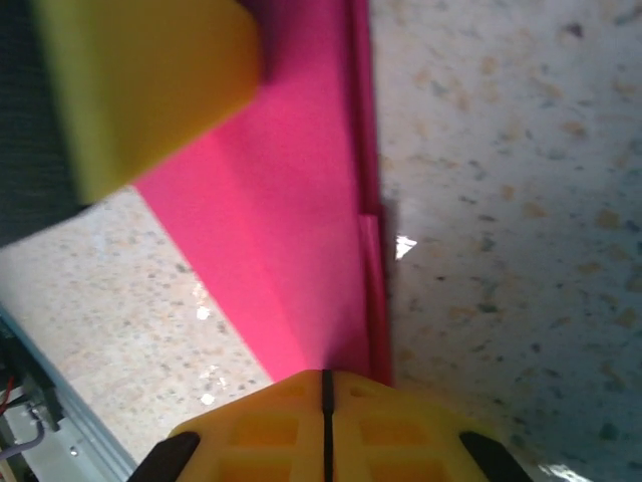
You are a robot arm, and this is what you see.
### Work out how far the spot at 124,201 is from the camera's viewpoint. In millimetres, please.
140mm

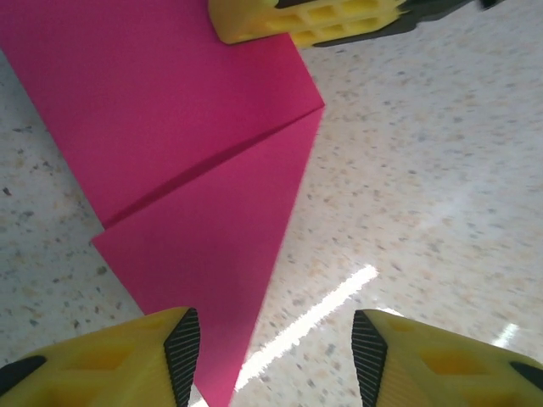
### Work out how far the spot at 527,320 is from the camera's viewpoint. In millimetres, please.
194mm

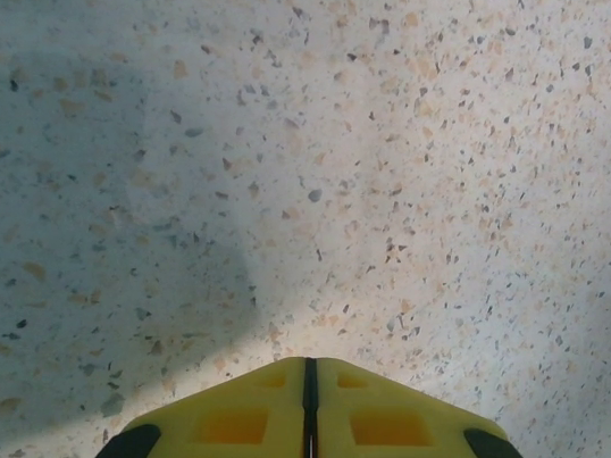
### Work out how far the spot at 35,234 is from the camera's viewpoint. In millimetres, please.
80mm

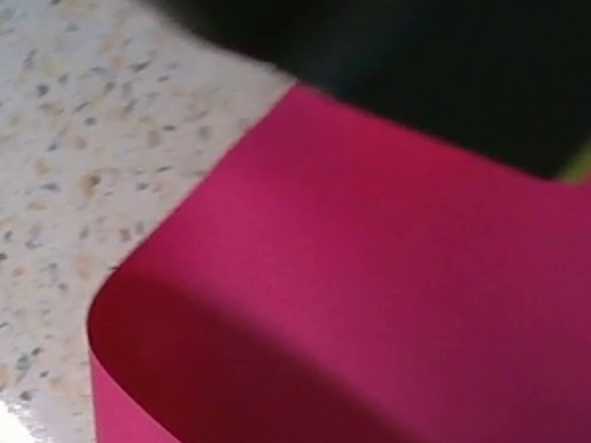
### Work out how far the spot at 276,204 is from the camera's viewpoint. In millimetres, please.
140mm

